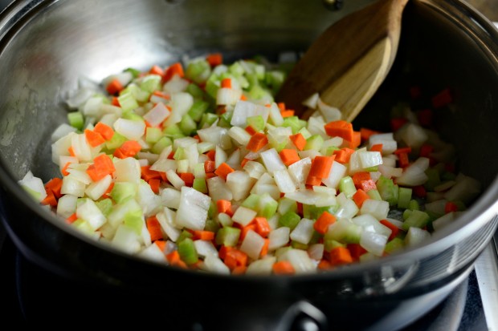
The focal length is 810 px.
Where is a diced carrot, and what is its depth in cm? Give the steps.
Position in the image: (340, 130)
Opposite edges: (324, 125), (353, 135)
Apparent size = √((353 - 324)² + (135 - 125)²) = 31 px
True size ≈ 1.6 cm
Distance = focal length × true size / apparent size = 810 × 1.6 / 31 = 41.8 cm
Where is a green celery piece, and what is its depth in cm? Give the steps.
Position in the image: (387, 190)
Opposite edges: (380, 176), (395, 204)
Apparent size = √((395 - 380)² + (204 - 176)²) = 32 px
True size ≈ 1.6 cm
Distance = focal length × true size / apparent size = 810 × 1.6 / 32 = 40.5 cm
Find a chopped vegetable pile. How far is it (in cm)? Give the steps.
Position in the image: (244, 172)
Opposite edges: (29, 172), (475, 195)
Apparent size = √((475 - 29)² + (195 - 172)²) = 447 px
True size ≈ 22.1 cm
Distance = focal length × true size / apparent size = 810 × 22.1 / 447 = 40.0 cm
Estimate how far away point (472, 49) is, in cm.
40.8
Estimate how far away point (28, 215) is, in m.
0.31
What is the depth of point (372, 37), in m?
0.44
